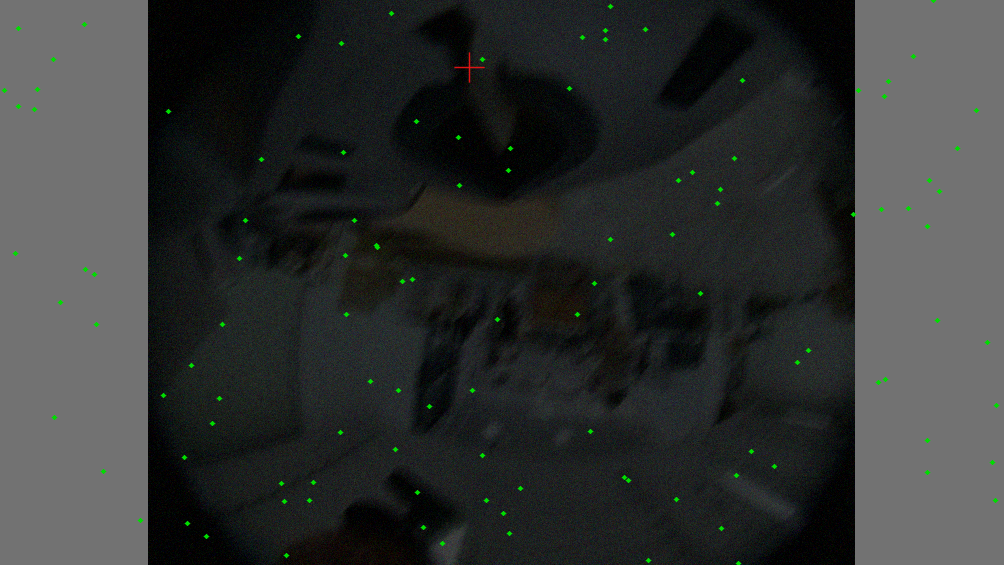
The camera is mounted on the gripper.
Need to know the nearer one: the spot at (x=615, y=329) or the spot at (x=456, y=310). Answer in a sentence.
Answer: The closer one is the spot at (x=615, y=329).
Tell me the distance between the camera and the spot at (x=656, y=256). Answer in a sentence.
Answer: The spot at (x=656, y=256) sits about 130 centimetres away.
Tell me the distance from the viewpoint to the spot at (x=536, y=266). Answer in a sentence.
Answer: It's about 213 centimetres away.
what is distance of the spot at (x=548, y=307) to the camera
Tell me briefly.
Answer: Around 169 centimetres.
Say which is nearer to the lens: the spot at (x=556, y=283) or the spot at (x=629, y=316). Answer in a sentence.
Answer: It's the spot at (x=629, y=316).
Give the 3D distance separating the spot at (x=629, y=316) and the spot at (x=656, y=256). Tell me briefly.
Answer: About 72 centimetres.
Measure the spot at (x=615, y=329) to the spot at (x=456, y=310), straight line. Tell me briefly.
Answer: Around 285 centimetres.
